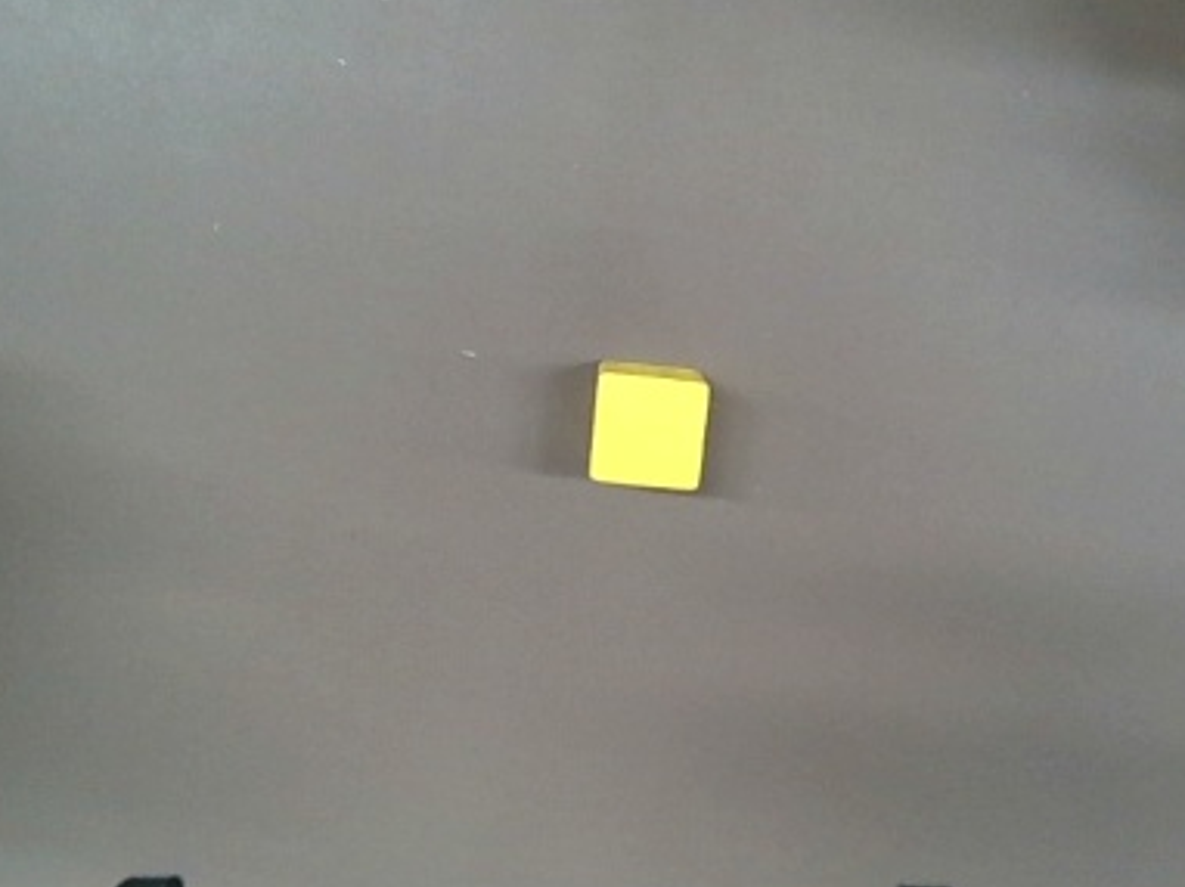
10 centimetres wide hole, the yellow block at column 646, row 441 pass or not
yes
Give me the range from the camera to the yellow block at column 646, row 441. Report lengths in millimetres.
537
